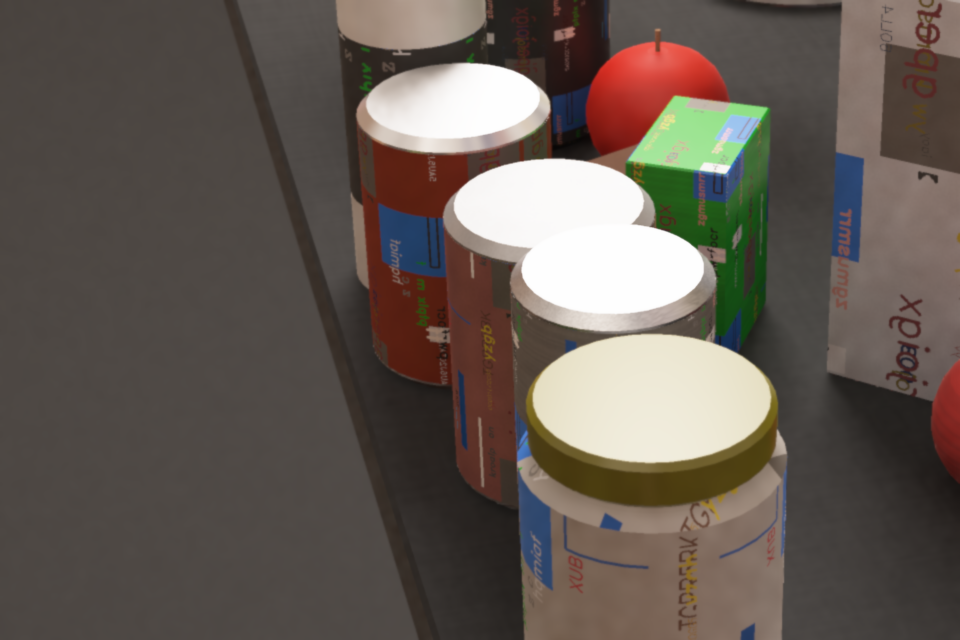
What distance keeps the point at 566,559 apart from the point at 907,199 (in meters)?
0.27

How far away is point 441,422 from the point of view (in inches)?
35.38

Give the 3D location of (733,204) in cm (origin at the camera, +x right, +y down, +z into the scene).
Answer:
(9.6, -4.4, 88.8)

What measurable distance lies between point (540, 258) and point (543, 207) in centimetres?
5.9

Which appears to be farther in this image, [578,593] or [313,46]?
[313,46]

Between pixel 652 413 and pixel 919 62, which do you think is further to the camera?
pixel 919 62

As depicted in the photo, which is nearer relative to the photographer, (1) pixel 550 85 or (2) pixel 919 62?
(2) pixel 919 62

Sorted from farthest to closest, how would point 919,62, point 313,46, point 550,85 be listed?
point 313,46
point 550,85
point 919,62

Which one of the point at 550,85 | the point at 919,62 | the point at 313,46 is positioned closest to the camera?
the point at 919,62

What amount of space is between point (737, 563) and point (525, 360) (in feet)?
0.41

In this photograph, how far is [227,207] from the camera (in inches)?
113.50

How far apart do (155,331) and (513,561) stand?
1852 mm

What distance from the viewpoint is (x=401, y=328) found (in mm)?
909

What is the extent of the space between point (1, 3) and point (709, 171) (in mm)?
2750

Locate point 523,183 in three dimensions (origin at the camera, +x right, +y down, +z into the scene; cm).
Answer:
(1.5, -4.8, 82.8)

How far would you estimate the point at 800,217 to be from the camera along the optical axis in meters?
1.03

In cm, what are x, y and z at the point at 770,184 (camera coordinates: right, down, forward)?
(13.1, -6.1, 105.7)

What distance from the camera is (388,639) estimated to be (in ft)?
7.01

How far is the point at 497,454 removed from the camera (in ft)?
2.73

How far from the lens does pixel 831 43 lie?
118.6 cm

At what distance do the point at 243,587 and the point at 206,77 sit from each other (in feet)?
3.84

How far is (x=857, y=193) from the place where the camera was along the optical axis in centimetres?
87.1

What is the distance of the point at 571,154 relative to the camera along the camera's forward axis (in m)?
1.09
